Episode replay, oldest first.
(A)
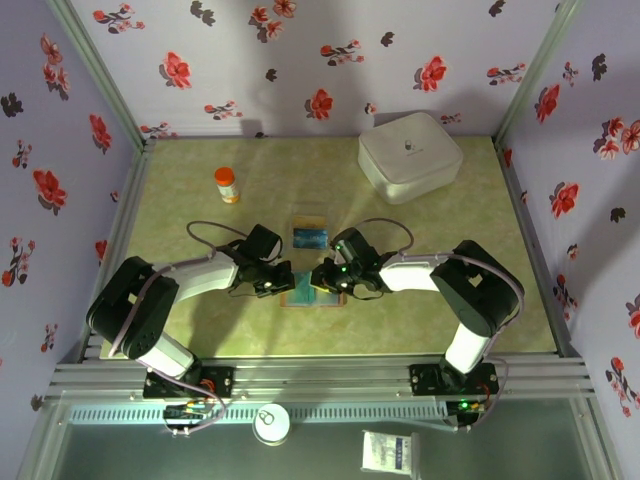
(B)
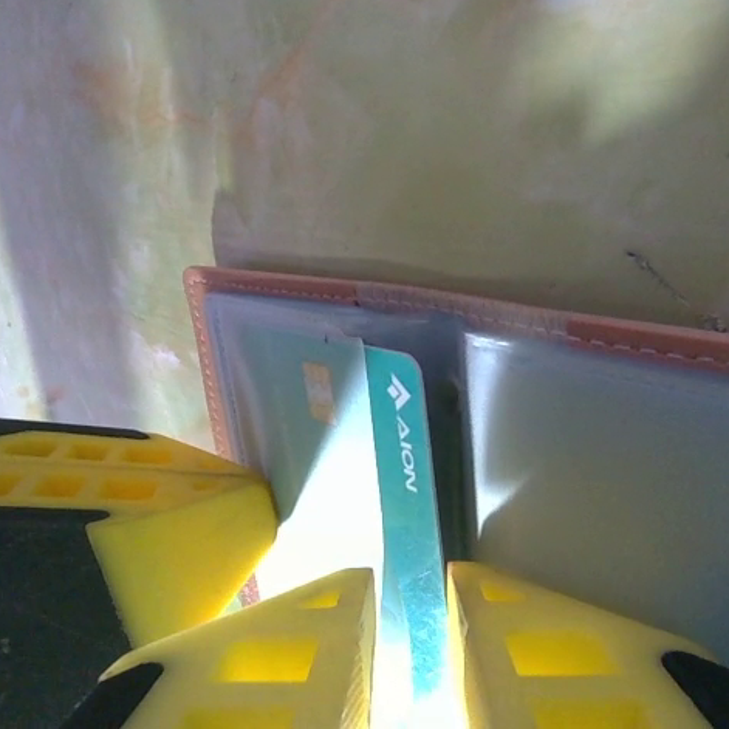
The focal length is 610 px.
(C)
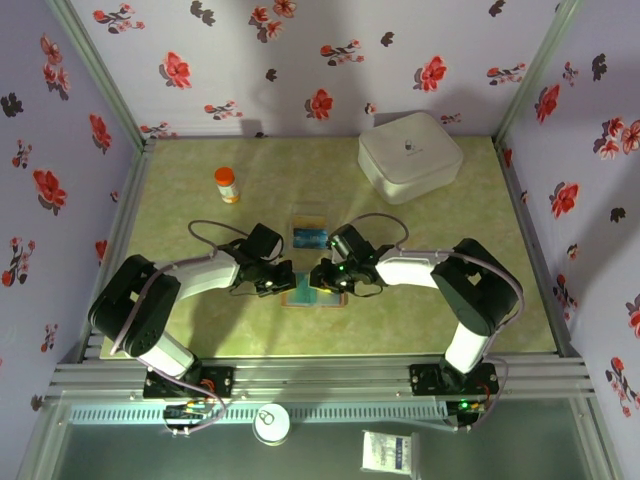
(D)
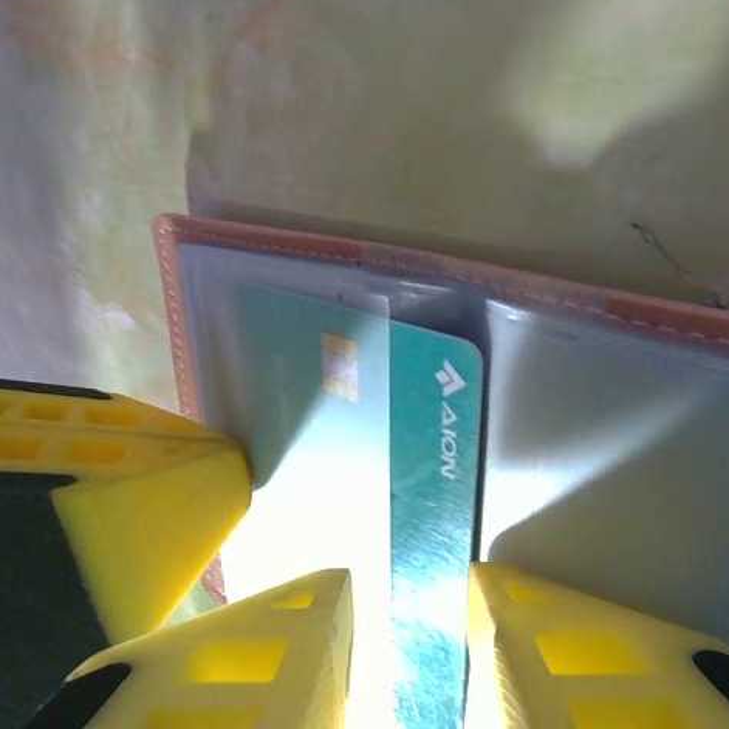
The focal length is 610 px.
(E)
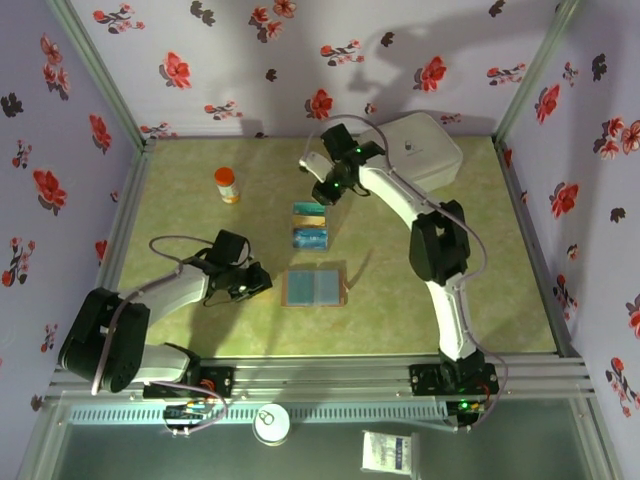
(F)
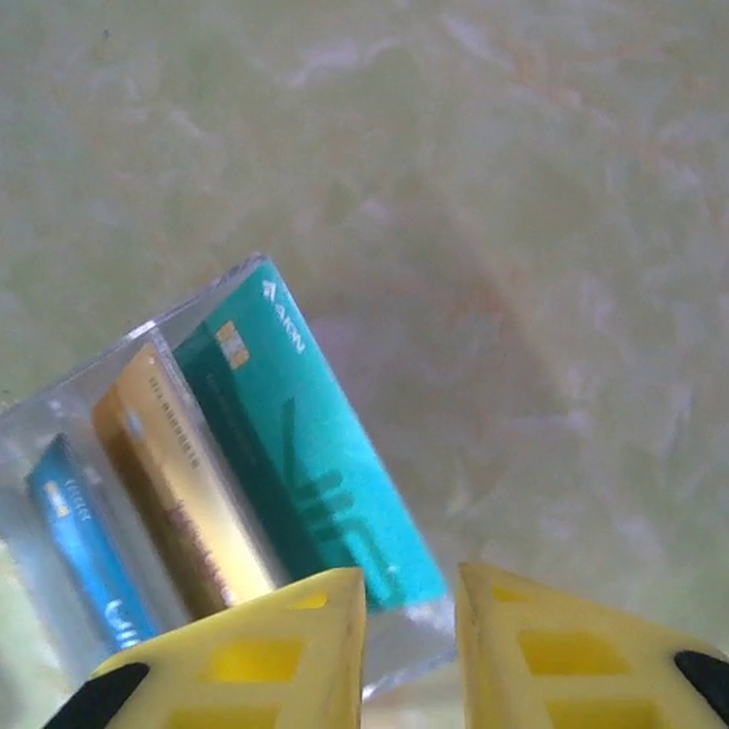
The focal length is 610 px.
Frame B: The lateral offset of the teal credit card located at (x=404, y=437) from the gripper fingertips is 0.001 m left.
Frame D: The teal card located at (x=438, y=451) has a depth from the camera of 0.096 m.
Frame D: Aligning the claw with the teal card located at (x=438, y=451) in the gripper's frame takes 0.005 m right and 0.018 m up.
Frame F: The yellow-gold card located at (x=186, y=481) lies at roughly 0.152 m from the camera.
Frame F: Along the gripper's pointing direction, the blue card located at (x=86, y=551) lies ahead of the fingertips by 0.061 m.
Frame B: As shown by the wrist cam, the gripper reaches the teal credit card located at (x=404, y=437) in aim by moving up.
